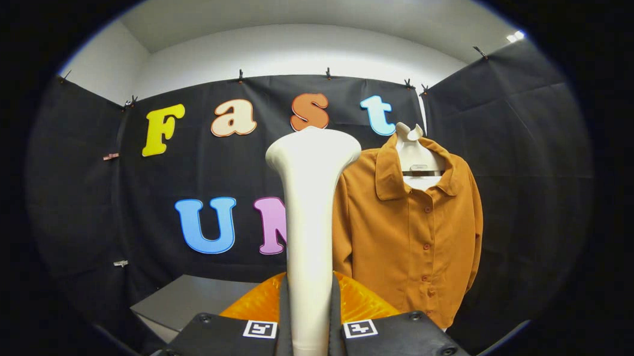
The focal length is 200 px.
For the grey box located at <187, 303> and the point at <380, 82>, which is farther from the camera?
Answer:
the point at <380, 82>
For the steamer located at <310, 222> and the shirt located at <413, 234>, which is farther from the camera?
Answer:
the shirt
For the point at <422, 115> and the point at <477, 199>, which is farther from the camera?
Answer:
the point at <422, 115>
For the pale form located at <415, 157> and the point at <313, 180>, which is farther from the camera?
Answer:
the pale form located at <415, 157>
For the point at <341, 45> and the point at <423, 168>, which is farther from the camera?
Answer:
the point at <341, 45>
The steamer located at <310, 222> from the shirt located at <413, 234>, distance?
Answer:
356 millimeters
